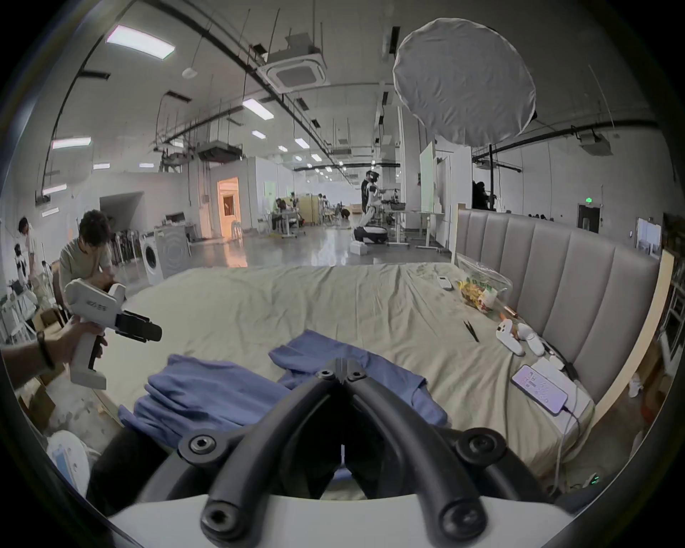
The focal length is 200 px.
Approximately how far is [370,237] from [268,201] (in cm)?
492.4

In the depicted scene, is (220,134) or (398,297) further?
(220,134)

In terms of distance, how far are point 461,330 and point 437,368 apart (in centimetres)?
19.6

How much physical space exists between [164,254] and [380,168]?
23.475 ft

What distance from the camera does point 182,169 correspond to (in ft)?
18.05

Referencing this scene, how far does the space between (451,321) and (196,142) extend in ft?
29.11

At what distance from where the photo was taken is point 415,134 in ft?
16.12

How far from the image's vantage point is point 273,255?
12.536ft

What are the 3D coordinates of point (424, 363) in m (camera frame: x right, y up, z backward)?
(0.201, -0.218, -0.441)

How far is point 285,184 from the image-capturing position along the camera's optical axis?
7.27 metres

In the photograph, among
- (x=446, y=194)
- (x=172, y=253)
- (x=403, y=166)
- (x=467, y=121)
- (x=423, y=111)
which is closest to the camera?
(x=467, y=121)

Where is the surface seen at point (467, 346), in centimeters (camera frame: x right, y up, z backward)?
(34.6, -20.3, -47.3)

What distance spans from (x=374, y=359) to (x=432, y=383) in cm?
15.3

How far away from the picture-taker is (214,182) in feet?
21.02

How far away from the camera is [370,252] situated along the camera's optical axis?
11.854ft

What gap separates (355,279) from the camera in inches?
38.82

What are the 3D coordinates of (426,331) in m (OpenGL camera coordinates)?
(0.252, -0.174, -0.561)

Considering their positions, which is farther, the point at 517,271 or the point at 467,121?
the point at 467,121

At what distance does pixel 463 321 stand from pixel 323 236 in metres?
5.13

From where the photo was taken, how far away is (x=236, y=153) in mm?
5970

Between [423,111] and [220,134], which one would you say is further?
[220,134]

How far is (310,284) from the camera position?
0.94m

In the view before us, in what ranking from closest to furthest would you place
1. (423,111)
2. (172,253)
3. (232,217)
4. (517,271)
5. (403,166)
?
(517,271) < (423,111) < (172,253) < (403,166) < (232,217)
